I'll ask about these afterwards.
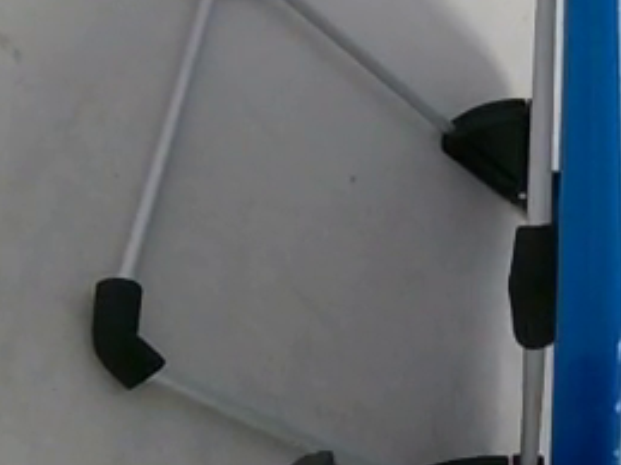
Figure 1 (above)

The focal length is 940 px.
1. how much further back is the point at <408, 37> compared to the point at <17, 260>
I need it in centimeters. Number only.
15.7
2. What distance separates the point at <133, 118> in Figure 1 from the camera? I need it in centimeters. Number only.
26.3
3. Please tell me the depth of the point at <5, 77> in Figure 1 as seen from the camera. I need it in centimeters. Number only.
24.2
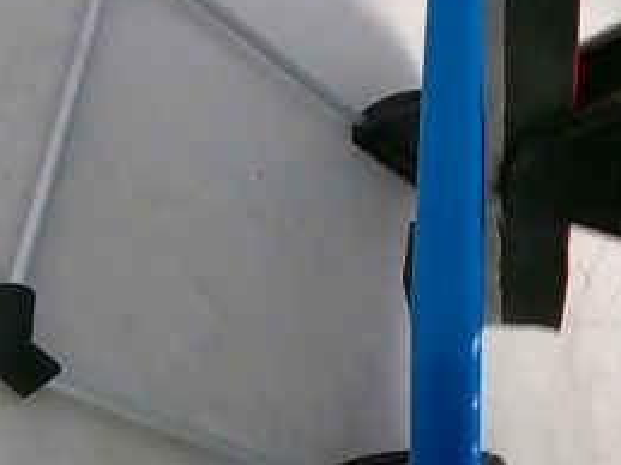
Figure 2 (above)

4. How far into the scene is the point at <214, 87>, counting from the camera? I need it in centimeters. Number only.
31.9
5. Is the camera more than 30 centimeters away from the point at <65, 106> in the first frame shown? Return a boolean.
false
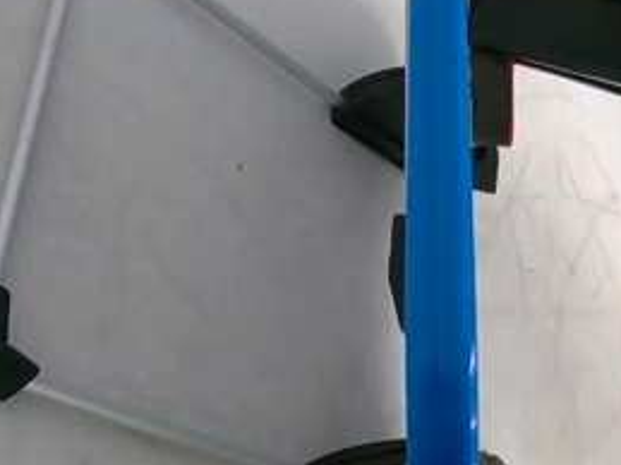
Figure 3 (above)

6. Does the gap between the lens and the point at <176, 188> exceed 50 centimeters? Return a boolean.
false
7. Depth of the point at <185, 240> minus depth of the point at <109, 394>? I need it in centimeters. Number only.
4.2
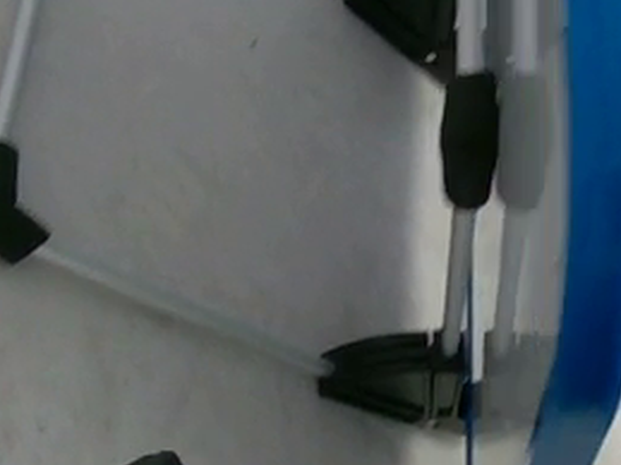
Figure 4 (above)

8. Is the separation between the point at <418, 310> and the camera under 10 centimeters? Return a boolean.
false
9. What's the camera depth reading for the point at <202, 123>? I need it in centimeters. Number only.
26.6
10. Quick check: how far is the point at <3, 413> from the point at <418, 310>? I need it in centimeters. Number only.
15.2
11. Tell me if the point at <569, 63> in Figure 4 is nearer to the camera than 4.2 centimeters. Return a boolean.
false
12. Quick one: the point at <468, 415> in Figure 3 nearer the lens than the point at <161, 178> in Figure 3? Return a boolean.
true
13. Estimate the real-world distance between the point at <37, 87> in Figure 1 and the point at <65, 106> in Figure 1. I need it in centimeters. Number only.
0.8
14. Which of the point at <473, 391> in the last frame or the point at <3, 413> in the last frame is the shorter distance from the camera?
point at <3, 413> in the last frame
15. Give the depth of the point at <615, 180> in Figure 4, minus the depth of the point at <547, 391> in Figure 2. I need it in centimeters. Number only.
-33.2
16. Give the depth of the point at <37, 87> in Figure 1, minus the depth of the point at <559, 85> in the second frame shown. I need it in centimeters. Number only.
8.9
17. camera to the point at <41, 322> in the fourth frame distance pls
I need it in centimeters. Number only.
20.7
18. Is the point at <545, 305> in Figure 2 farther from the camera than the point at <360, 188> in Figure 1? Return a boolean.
false
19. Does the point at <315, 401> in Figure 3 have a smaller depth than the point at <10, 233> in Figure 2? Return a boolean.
false
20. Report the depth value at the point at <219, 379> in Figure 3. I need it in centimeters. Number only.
26.3
